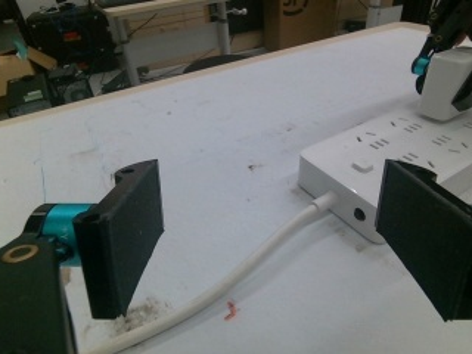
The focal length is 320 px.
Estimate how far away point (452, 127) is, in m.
0.27
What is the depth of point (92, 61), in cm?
252.5
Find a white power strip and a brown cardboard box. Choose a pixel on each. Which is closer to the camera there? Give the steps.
White power strip: at (463, 146), depth ≈ 24.3 cm
Brown cardboard box: at (300, 19), depth ≈ 255.7 cm
Comparison: 24.3 < 255.7
Closer to the camera: white power strip
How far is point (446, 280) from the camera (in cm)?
7.6
